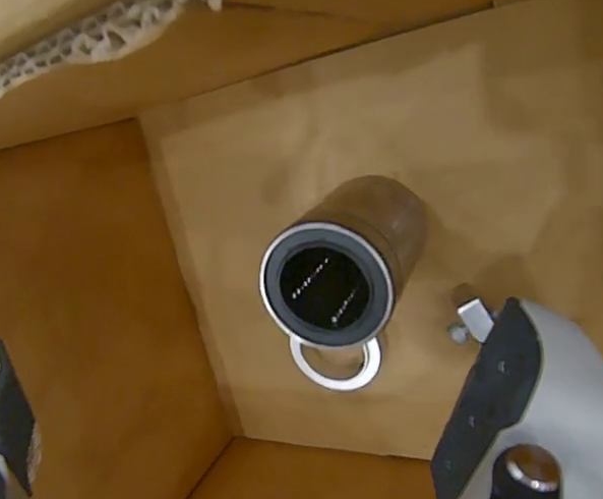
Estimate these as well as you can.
Checking the spot at pixel (x=535, y=235) against the spot at pixel (x=538, y=350), the farther from the camera turns out to be the spot at pixel (x=535, y=235).
Relative to the camera, the spot at pixel (x=156, y=368) sits at a depth of 0.26 meters.
Relative to the camera, the spot at pixel (x=476, y=30) sits at a depth of 0.20 meters.
